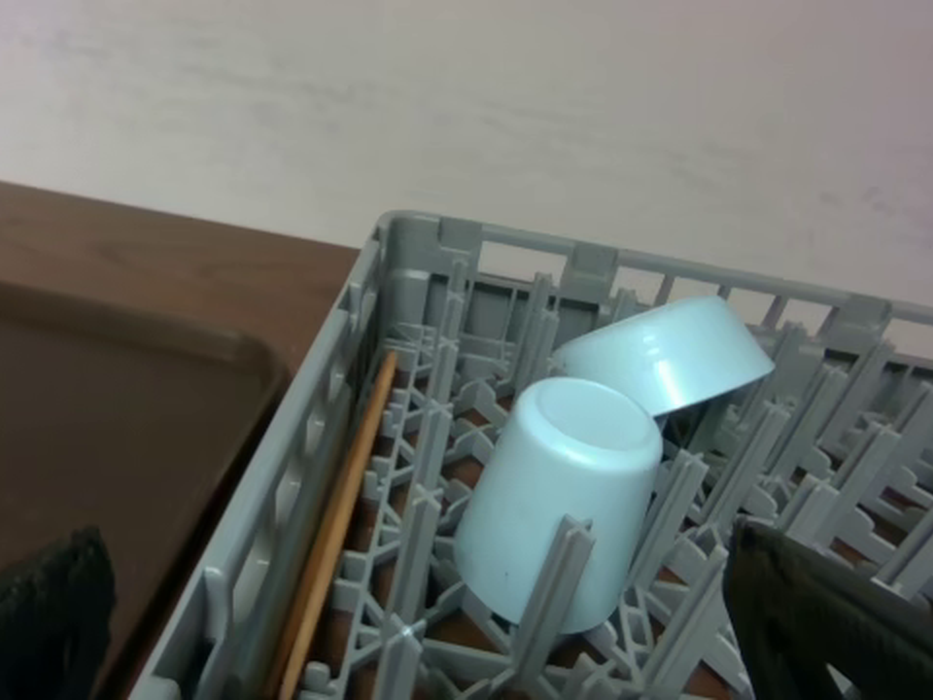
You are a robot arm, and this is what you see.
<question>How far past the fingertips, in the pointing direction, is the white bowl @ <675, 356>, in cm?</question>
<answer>20 cm more.</answer>
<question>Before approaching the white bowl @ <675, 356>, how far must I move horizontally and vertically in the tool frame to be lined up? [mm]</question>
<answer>The sideways and vertical offset from the gripper's axis to the white bowl @ <675, 356> is 127 mm right and 57 mm down.</answer>
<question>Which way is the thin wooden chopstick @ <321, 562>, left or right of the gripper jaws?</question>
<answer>Left.</answer>
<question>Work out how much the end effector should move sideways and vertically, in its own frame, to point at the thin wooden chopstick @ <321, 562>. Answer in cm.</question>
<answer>The gripper should go 4 cm left and 13 cm down.</answer>
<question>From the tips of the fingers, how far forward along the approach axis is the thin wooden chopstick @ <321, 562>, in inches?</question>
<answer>That'd be 5 in.</answer>
